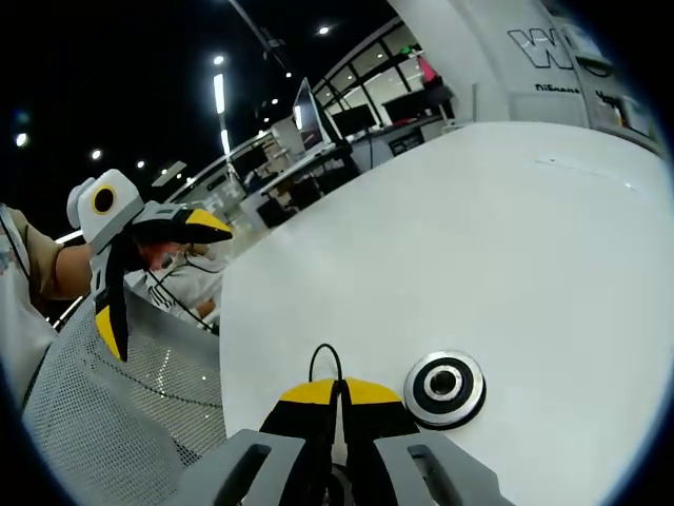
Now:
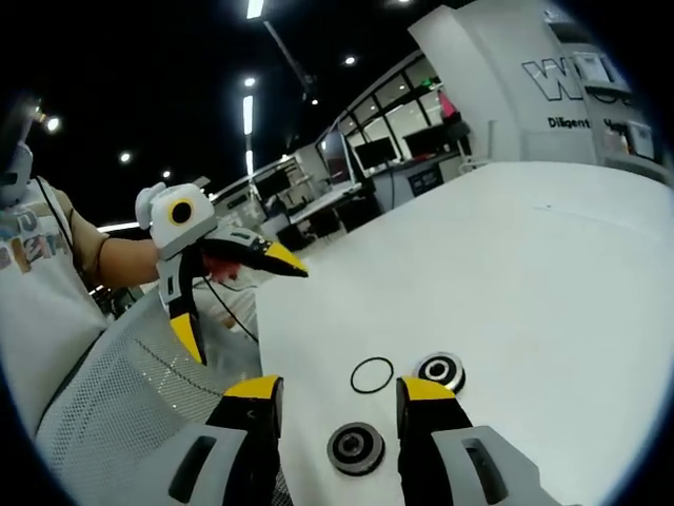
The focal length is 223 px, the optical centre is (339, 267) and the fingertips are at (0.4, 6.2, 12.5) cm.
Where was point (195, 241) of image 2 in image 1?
[123, 229]
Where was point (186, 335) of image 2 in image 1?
[107, 330]
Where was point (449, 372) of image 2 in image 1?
[462, 387]
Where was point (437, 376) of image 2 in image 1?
[444, 394]
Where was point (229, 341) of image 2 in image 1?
[178, 332]
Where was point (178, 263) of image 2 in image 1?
[107, 254]
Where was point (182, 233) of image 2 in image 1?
[108, 222]
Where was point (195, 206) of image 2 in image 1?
[116, 190]
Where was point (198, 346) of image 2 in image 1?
[117, 340]
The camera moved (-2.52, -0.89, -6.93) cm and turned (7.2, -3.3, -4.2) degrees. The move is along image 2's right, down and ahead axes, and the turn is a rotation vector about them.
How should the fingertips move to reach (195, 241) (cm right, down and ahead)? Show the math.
Match in image 1: (123, 229)
Lens distortion: too large to triangulate
Depth ≈ 21.1 cm
Right of the camera ≈ -16.1 cm
Down from the camera ≈ -2.9 cm
Offset = (right, down, depth) − fingertips = (-16.1, -2.9, 21.1) − (0.4, 6.2, 12.5) = (-16.5, -9.1, 8.6) cm
Between the fingers? no
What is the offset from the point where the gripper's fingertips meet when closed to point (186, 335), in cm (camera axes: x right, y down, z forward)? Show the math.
Match in image 1: (107, 330)
Lens distortion: too large to triangulate
Depth ≈ 14.4 cm
Right of the camera ≈ -12.3 cm
Down from the camera ≈ 5.5 cm
Offset = (right, down, depth) − fingertips = (-12.3, 5.5, 14.4) − (0.4, 6.2, 12.5) = (-12.7, -0.7, 1.9) cm
Between the fingers? no
